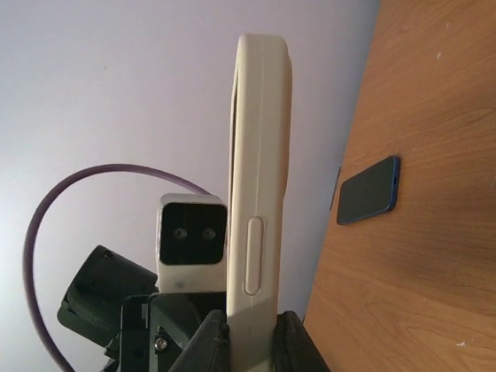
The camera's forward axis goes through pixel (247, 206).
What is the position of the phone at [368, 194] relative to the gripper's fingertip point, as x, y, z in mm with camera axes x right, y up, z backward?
(158, 48, -359)
